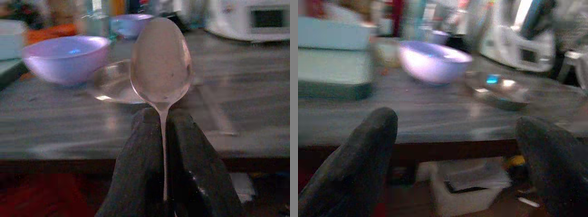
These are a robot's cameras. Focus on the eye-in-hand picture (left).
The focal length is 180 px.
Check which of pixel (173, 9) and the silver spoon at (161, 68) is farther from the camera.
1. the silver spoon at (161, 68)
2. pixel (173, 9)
2
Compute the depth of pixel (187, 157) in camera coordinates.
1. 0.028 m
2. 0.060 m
2
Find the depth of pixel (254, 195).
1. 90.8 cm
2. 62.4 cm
2
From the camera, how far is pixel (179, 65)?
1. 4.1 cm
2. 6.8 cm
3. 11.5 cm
3
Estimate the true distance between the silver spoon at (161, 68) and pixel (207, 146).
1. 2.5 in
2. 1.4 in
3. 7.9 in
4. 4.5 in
1
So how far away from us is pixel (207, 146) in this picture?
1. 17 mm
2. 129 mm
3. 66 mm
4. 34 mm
3
